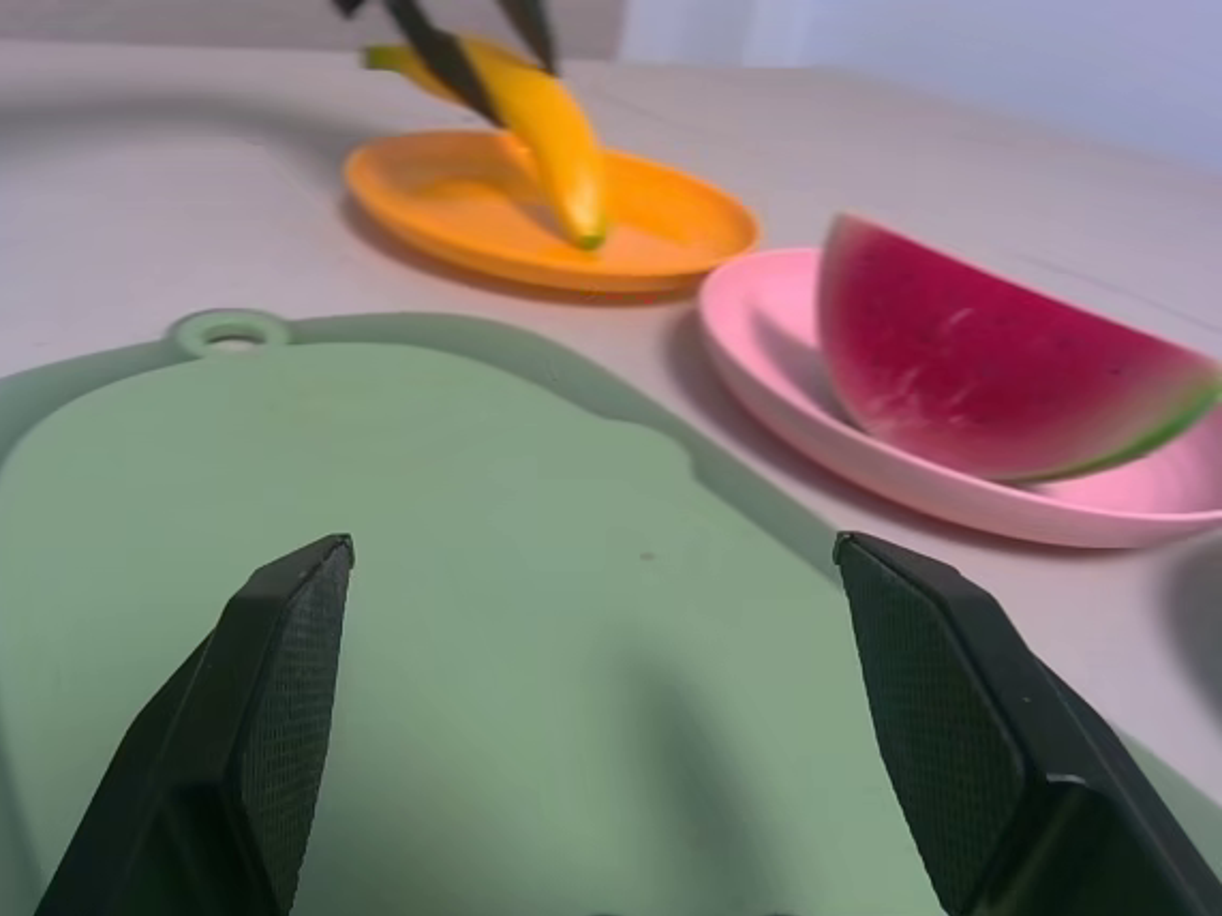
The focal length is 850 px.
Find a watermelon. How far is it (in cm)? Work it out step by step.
Position in the image: (1000, 384)
Opposite edges: (818, 309), (1158, 444)
Span in the image = √((1158 - 818)² + (444 - 309)²) = 366 px
Real span ≈ 10.2 cm
Depth = focal length · real span / span in the image = 850 · 10.2 / 366 = 23.7 cm
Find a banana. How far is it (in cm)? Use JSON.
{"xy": [533, 105], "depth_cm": 34.6}
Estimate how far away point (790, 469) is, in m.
0.254
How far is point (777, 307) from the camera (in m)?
0.327
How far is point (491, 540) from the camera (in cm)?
20.0
